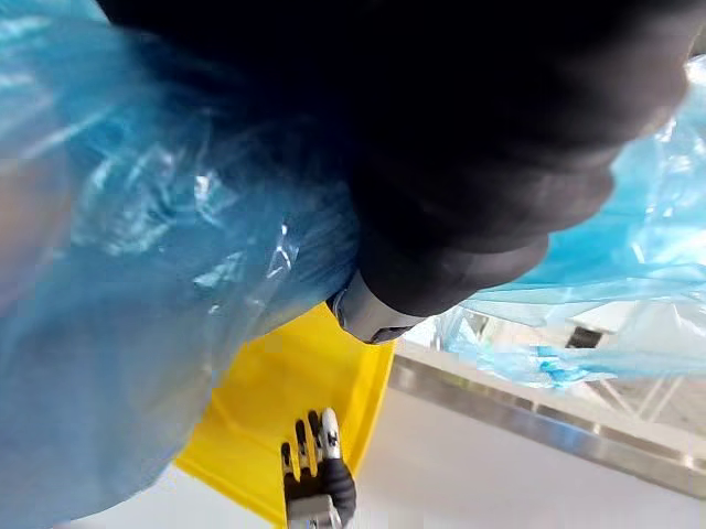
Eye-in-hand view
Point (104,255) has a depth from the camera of 7 centimeters.
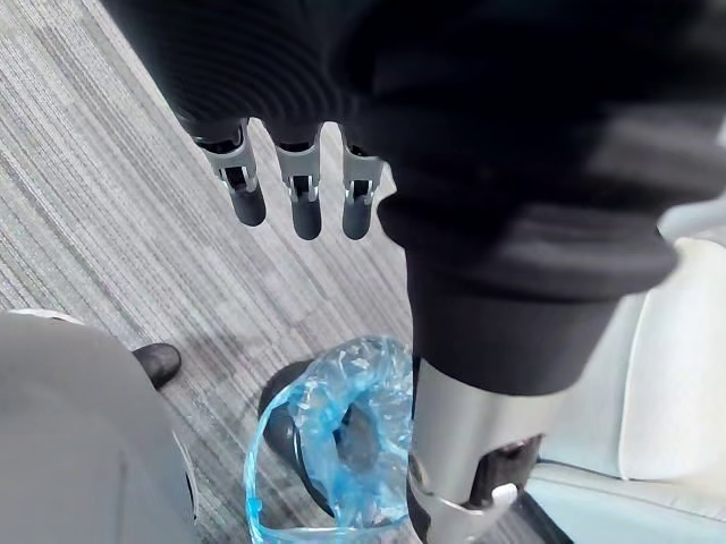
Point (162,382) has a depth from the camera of 50 centimeters.
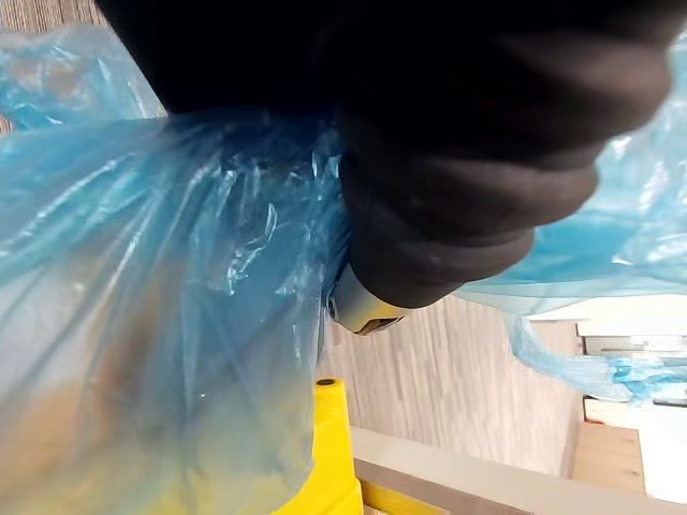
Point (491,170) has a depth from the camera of 6 centimeters.
